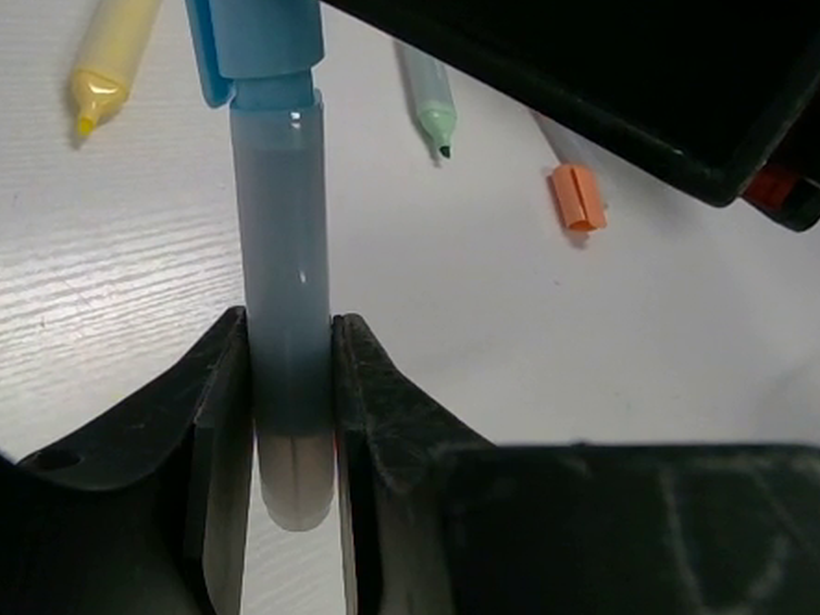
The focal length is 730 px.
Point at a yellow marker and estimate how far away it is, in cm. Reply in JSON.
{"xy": [117, 41], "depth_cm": 30.0}
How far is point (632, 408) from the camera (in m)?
0.385
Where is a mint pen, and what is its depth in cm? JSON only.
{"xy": [430, 106], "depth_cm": 39.2}
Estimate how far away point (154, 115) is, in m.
0.309
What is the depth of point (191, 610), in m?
0.063
